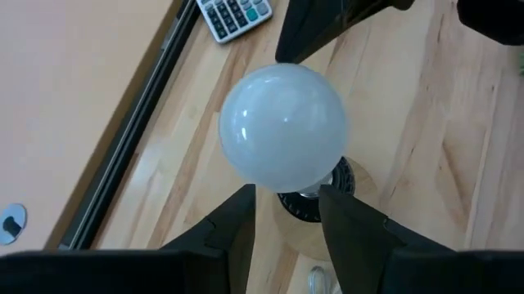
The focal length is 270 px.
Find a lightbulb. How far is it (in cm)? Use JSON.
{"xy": [282, 126], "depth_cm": 9.5}
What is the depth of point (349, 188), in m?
0.176
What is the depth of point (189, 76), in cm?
50.6
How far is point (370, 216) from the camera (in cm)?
7.5
